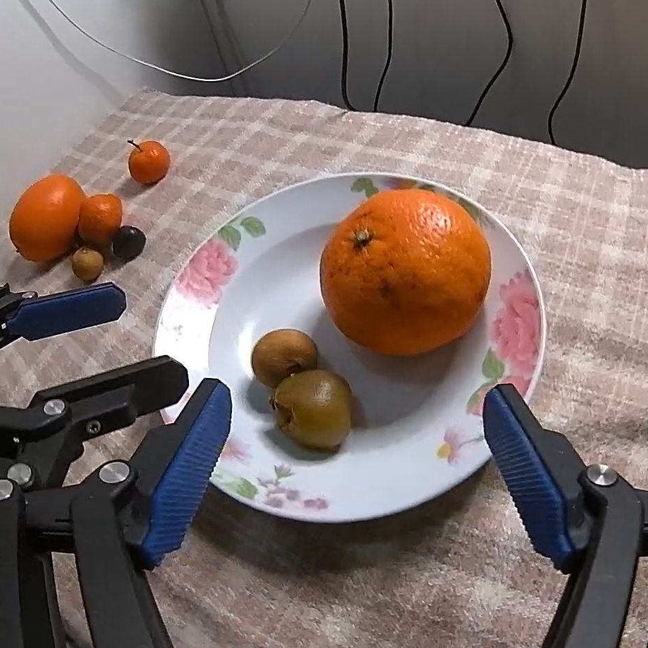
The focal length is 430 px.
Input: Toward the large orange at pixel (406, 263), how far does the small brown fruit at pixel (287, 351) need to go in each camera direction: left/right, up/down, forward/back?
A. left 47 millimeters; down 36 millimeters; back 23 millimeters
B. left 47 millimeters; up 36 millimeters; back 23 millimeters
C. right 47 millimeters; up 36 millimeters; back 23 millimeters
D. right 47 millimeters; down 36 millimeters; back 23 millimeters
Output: C. right 47 millimeters; up 36 millimeters; back 23 millimeters
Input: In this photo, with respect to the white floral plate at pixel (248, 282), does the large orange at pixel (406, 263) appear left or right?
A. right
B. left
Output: A. right
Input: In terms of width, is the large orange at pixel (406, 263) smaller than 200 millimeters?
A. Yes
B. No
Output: A. Yes
